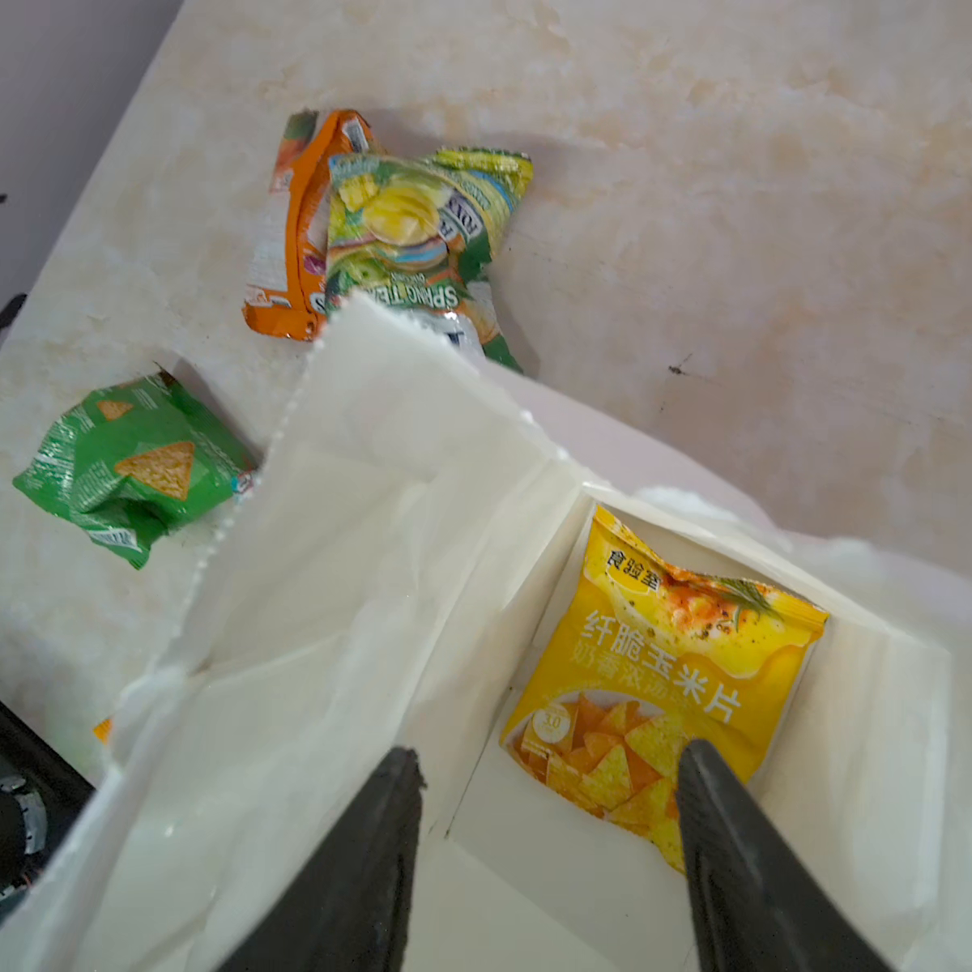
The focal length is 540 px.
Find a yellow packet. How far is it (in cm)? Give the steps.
Position in the image: (674, 656)
Edge pixels: (596, 816), (707, 575)
Size in the image = √((707 − 596)² + (816 − 575)²) = 265 px
True size ≈ 14.0 cm
Depth = focal length × true size ÷ size in the image = 540 × 14.0 ÷ 265 = 28.5 cm
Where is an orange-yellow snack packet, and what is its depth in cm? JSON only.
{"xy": [285, 278], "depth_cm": 37.7}
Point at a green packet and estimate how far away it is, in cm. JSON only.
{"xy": [139, 460], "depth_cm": 34.5}
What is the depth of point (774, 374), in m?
0.33
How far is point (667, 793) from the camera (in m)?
0.29
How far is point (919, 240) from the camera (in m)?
0.32
